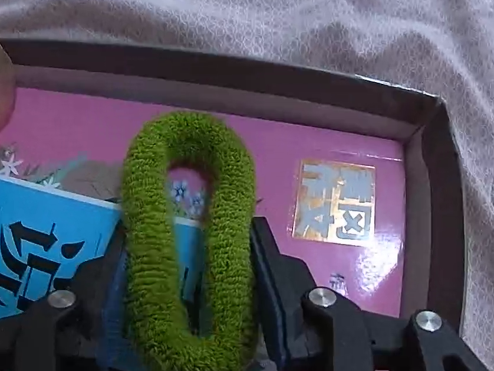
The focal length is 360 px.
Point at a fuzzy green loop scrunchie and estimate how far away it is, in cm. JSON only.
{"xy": [180, 358], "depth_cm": 8.3}
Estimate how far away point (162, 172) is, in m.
0.117
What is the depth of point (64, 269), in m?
0.127
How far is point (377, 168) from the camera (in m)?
0.132
